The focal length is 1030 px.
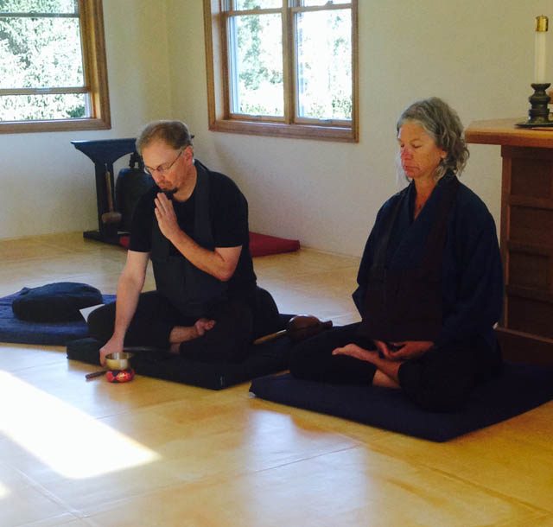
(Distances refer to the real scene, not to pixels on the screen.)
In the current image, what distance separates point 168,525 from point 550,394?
1453 millimetres

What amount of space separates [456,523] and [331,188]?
13.2ft

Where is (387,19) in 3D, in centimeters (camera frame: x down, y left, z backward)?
(-134, -61, -566)

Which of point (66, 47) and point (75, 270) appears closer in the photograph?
point (75, 270)

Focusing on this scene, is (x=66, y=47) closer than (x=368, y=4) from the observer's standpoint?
No

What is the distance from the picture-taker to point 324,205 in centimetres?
635

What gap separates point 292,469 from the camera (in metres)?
2.78

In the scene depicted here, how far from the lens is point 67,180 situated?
7402 millimetres

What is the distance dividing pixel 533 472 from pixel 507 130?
1.27 metres

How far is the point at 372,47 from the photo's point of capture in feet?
19.0

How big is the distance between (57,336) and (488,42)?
255cm

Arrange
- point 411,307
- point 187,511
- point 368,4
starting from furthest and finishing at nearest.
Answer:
1. point 368,4
2. point 411,307
3. point 187,511

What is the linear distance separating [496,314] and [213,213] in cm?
108

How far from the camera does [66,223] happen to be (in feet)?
24.5

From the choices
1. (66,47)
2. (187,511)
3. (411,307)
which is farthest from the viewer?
(66,47)

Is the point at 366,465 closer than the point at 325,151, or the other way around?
the point at 366,465

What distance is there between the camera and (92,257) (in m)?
6.43

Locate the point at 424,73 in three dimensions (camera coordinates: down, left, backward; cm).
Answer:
(-102, -79, -550)

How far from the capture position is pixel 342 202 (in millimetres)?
6203

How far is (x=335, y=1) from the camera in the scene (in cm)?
611

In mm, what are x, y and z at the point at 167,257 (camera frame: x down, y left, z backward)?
(-20, 397, -3734)

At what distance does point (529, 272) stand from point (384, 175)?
7.61 ft

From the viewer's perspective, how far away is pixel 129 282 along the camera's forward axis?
3.73 metres
